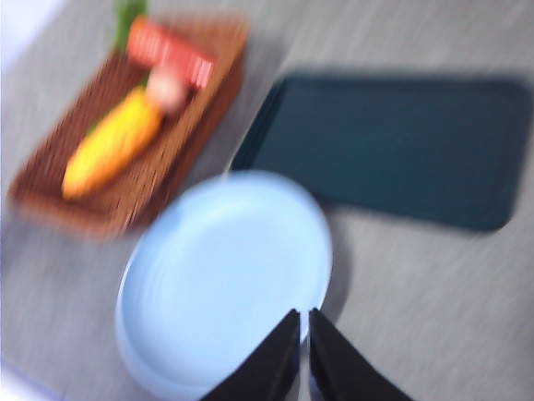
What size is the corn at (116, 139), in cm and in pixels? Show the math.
Actual size: about 14.4 cm
Opposite edges: (62, 194), (153, 103)
Apparent size = sqrt((153 - 62)^2 + (194 - 103)^2) = 129 px
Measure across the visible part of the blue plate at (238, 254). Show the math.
Actual size: about 20.2 cm
Opposite edges: (117, 339), (324, 219)
Apparent size = sqrt((324 - 117)^2 + (339 - 219)^2) = 239 px
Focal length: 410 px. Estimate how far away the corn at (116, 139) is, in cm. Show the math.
Depth = focal length * actual size / apparent size = 410 * 14.4 / 129 = 45.8 cm
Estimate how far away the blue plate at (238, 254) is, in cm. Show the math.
Depth = focal length * actual size / apparent size = 410 * 20.2 / 239 = 34.7 cm
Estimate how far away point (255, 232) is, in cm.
39.0
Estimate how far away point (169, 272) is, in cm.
39.7
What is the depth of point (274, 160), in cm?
42.3
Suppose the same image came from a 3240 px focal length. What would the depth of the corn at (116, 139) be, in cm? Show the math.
Depth = focal length * actual size / apparent size = 3240 * 14.4 / 129 = 361.7 cm
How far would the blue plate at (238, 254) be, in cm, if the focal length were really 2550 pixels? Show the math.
Depth = focal length * actual size / apparent size = 2550 * 20.2 / 239 = 215.5 cm
